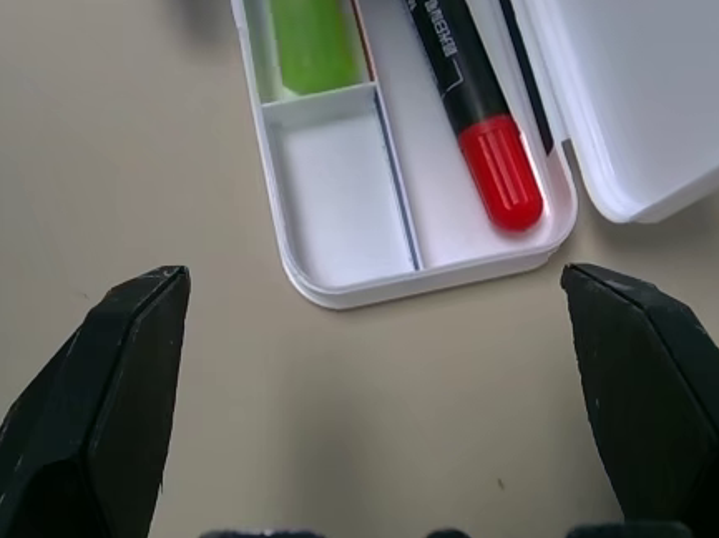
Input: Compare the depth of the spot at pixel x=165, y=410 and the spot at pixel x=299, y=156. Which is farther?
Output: the spot at pixel x=299, y=156
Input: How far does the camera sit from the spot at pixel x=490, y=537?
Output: 6.9 inches
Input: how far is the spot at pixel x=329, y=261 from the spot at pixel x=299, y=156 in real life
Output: 1.4 inches
